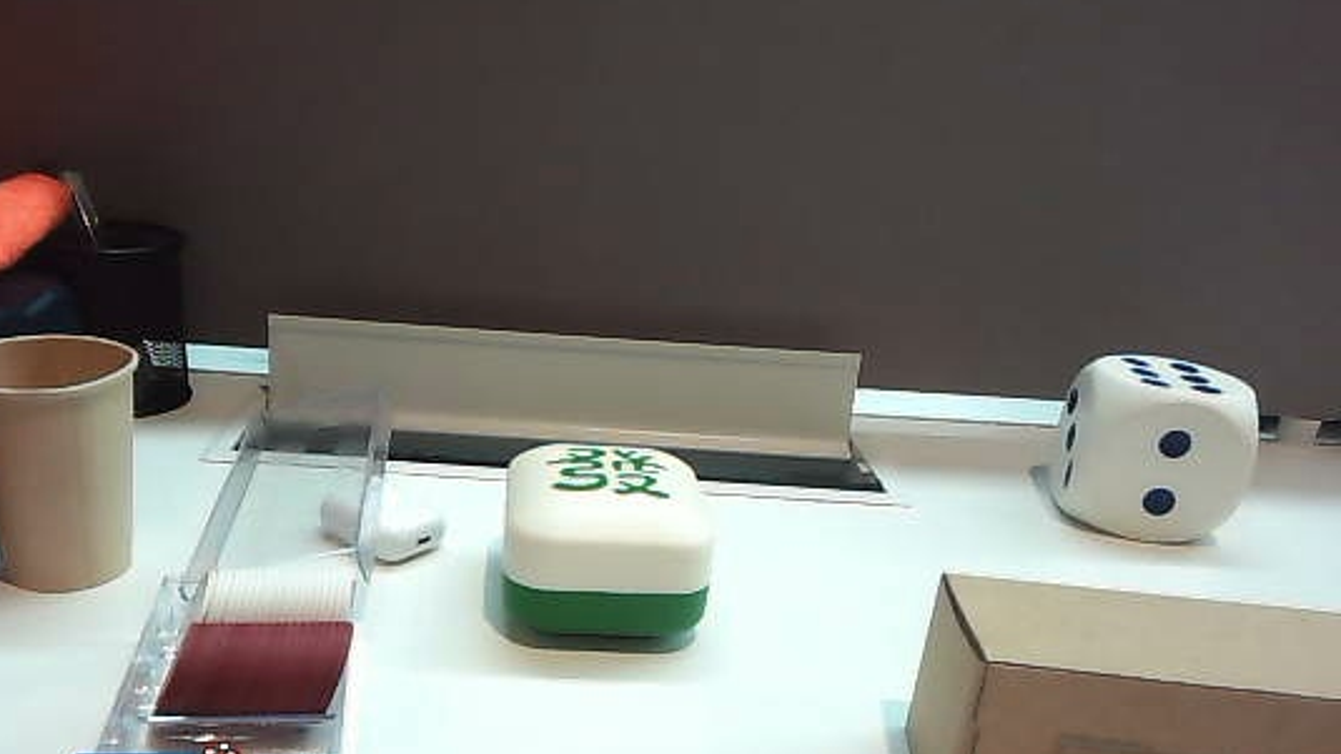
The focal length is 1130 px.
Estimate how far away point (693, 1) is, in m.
0.648
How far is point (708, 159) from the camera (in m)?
0.688
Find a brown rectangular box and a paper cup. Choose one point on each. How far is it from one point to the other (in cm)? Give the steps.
Brown rectangular box: at (1086, 720), depth: about 35.7 cm
Paper cup: at (46, 402), depth: about 44.2 cm
Gap in the image plane: about 37.9 cm
Depth gap = 44.2 - 35.7 = 8.5 cm
Total distance = sqrt(gap in the image plane^2 + depth gap^2) = sqrt(37.9^2 + 8.5^2) = 38.8 cm
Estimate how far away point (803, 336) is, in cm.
74.2
